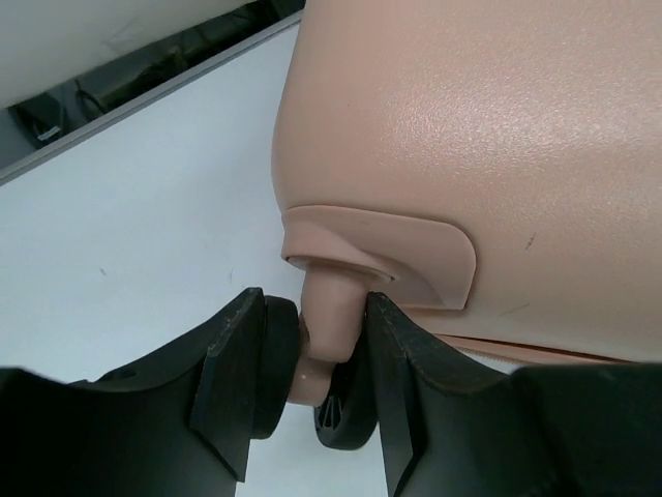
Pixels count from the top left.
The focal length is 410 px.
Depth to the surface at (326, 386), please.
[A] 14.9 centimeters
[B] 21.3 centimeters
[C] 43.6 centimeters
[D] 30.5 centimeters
A

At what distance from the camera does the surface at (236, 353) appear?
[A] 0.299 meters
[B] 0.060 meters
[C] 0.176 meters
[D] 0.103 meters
D

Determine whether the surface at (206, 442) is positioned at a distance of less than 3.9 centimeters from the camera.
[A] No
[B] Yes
A

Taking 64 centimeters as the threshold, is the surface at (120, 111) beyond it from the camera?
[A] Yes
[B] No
B

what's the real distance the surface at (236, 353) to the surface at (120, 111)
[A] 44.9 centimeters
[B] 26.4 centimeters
A

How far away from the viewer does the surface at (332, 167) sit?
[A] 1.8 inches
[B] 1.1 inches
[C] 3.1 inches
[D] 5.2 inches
D

